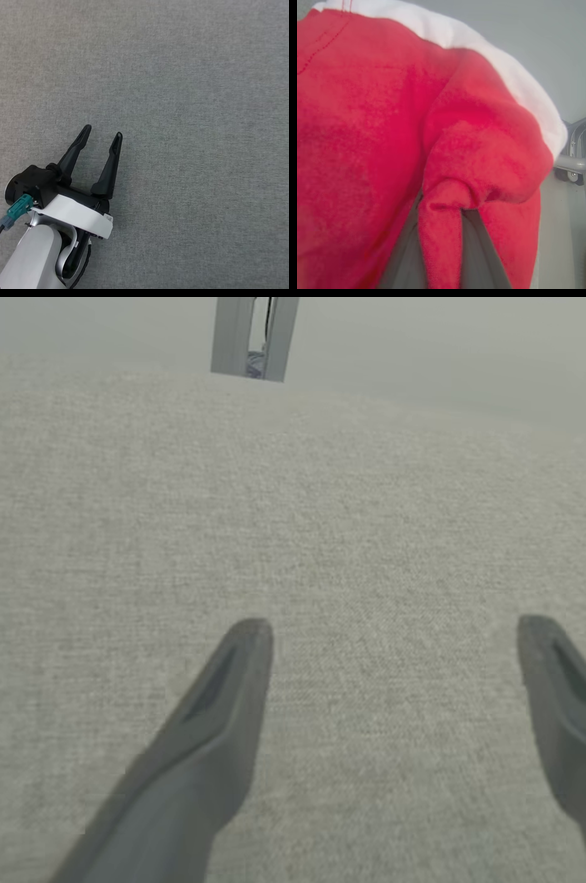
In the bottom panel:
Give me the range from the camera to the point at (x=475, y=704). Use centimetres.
About 14.5 centimetres from the camera.
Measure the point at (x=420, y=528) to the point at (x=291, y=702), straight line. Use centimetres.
Just about 8.8 centimetres.
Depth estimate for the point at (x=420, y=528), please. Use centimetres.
The point at (x=420, y=528) sits about 20.1 centimetres away.
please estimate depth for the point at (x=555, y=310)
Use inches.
That's 21.7 inches.
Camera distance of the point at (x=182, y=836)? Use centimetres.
7.3 centimetres, roughly.
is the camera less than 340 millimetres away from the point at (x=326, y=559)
Yes
